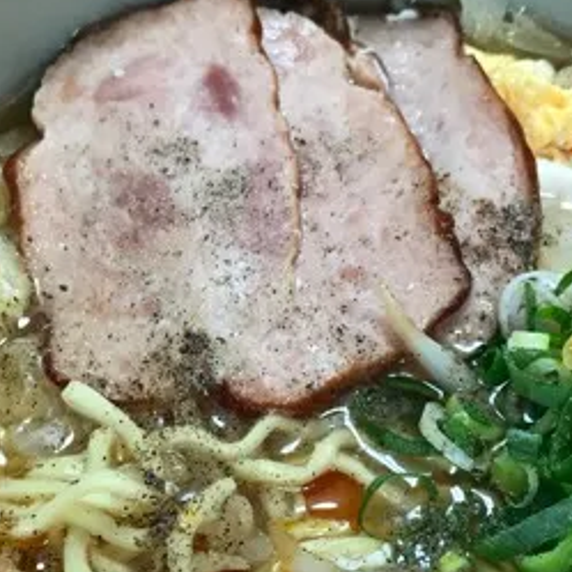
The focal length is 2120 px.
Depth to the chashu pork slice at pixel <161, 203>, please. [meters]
0.342
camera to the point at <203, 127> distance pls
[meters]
0.350
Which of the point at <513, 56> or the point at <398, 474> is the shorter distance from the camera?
point at <398, 474>
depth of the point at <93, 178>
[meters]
0.344
